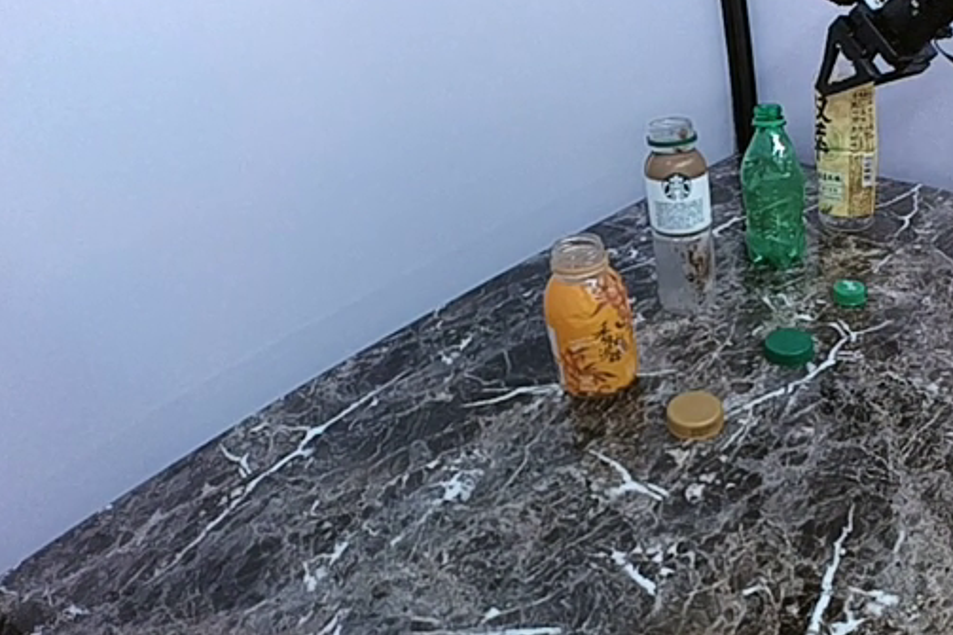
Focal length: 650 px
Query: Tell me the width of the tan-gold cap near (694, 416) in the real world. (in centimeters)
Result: It measures about 3.9 centimeters.
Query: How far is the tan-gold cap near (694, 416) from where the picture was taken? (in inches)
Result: Its depth is about 17.1 inches.
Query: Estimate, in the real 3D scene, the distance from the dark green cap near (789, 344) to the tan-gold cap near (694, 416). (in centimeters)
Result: Straight line: 11.3 centimeters.
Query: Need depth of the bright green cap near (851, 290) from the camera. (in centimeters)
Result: Depth: 52.8 centimeters.
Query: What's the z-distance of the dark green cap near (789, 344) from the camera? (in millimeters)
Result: Approximately 482 millimeters.
